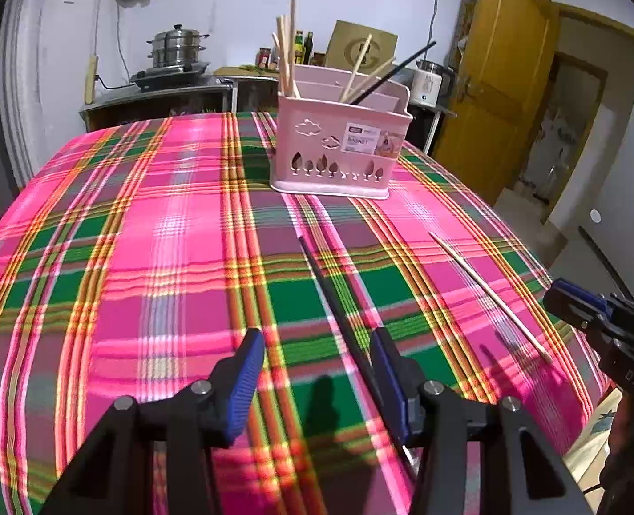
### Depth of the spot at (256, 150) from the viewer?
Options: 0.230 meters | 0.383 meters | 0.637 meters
0.383 meters

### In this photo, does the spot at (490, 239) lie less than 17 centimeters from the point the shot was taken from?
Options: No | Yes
No

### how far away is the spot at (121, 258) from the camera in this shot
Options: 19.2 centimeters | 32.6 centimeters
19.2 centimeters

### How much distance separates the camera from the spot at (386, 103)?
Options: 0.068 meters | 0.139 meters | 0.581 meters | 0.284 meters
0.284 meters

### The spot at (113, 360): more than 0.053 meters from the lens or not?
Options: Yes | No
Yes

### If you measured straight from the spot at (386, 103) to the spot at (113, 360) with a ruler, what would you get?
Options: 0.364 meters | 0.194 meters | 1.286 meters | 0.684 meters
0.364 meters

